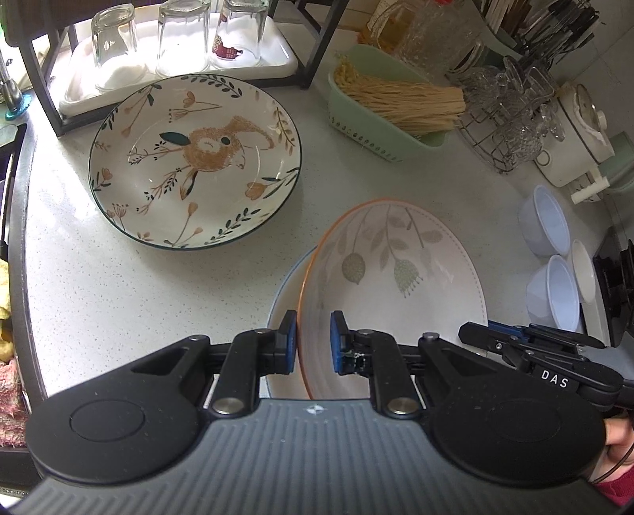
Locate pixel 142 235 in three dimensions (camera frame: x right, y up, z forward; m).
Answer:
(-0.124, 0.010, 0.186)

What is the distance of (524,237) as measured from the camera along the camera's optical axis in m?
0.38

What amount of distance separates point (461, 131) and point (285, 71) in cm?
28.0

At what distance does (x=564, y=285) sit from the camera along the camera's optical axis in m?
0.34

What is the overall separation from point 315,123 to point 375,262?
0.17m

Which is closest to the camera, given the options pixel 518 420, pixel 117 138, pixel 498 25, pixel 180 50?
pixel 518 420

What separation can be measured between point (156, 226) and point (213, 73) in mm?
163

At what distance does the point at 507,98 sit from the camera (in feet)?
1.09

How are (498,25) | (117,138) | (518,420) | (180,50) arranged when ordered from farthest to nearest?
(498,25) > (180,50) > (117,138) > (518,420)

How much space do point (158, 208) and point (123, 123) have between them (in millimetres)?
95

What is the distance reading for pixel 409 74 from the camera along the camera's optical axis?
310mm

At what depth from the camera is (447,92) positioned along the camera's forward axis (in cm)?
26.5

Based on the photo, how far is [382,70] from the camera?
1.010 ft

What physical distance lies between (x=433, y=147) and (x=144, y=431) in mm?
308

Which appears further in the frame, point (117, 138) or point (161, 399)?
point (117, 138)

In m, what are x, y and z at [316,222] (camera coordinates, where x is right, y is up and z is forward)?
(0.000, 0.024, 0.263)

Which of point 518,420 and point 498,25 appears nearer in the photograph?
point 518,420

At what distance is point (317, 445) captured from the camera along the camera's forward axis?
0.05 metres

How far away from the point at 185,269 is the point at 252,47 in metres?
0.25

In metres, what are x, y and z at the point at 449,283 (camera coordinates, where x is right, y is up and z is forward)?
(0.112, -0.028, 0.234)

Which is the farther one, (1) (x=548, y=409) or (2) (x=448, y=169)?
(2) (x=448, y=169)

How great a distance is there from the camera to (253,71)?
0.27m

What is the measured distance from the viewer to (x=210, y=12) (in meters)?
0.22
